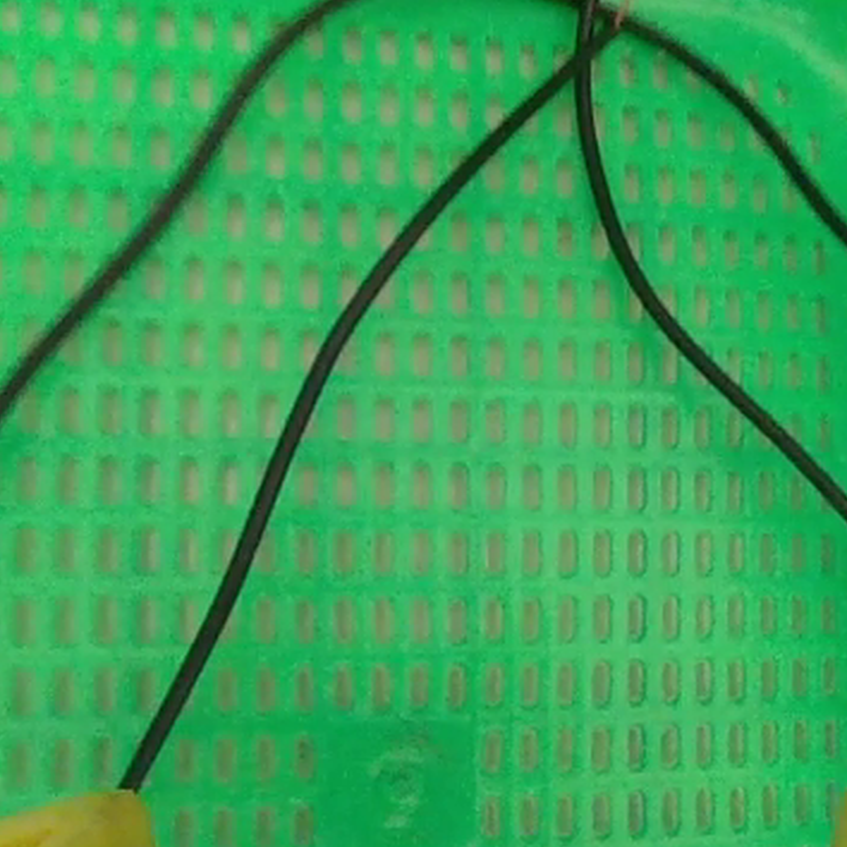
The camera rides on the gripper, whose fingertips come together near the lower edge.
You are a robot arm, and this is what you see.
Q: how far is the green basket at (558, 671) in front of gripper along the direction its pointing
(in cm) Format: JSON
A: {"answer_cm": 7.0}
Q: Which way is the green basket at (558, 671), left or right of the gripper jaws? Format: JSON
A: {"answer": "right"}
